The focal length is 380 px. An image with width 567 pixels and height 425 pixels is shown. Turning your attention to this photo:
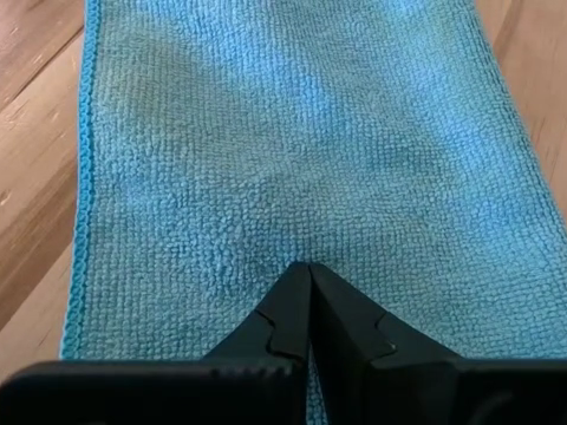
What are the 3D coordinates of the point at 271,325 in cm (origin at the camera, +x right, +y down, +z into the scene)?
(-0.2, 2.0, 6.8)

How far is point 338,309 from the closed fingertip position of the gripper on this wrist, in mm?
34

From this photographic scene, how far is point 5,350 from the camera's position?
0.09 m

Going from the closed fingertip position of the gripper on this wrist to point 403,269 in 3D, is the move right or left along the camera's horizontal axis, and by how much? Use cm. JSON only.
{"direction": "right", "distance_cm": 2.5}

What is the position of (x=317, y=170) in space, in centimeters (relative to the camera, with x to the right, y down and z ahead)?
(1.0, -1.2, 11.3)

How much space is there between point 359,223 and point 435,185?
0.092 ft

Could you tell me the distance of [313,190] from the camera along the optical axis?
11.1 centimetres

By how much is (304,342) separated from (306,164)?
62 millimetres

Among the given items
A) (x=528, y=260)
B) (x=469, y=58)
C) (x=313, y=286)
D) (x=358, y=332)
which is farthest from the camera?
(x=469, y=58)

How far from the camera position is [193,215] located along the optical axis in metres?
0.10

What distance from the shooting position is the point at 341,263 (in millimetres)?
105

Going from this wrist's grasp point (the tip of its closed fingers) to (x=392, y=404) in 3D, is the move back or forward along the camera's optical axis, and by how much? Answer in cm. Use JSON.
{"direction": "back", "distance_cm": 5.8}

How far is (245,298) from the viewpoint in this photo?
9.9 centimetres

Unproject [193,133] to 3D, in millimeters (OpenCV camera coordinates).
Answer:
(-27, -23, 113)

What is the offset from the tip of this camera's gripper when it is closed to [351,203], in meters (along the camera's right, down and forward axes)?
(0.011, -0.023, 0.001)

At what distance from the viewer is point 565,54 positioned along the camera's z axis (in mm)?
147

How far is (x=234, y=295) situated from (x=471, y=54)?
0.11 meters

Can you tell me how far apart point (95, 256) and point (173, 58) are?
0.218ft

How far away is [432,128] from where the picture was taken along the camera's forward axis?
124 mm

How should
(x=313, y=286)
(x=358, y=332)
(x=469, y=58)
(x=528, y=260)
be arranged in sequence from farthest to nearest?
1. (x=469, y=58)
2. (x=528, y=260)
3. (x=313, y=286)
4. (x=358, y=332)

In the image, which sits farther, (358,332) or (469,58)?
(469,58)

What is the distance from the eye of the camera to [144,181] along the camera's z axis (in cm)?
10.5

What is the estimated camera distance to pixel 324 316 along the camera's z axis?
0.08 m

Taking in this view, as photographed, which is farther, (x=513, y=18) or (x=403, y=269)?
(x=513, y=18)

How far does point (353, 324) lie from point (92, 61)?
0.348 feet

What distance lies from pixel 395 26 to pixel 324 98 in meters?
0.04

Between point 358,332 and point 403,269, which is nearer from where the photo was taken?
point 358,332
